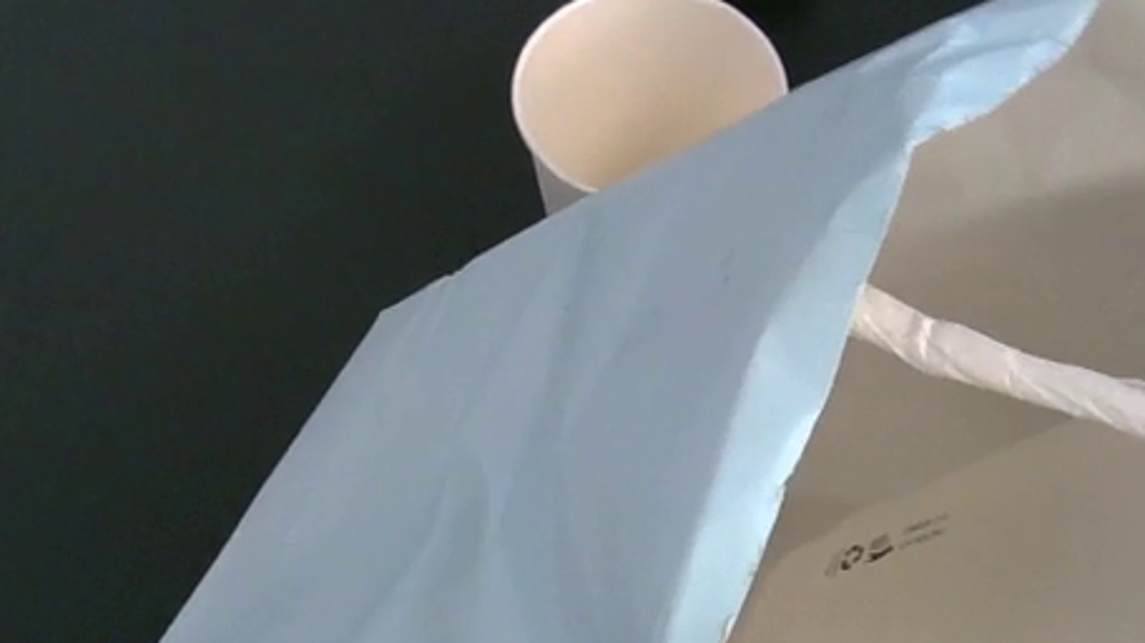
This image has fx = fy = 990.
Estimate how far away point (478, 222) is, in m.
0.423
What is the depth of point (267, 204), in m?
0.423
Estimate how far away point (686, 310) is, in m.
0.121
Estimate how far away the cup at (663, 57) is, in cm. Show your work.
Actual size ≈ 8.7 cm
Endpoints: (517, 129), (745, 17)
Size in the image = √((745 - 517)² + (129 - 17)²) = 254 px
Distance from the camera = focal length · actual size / size in the image = 990 · 8.7 / 254 = 33.9 cm
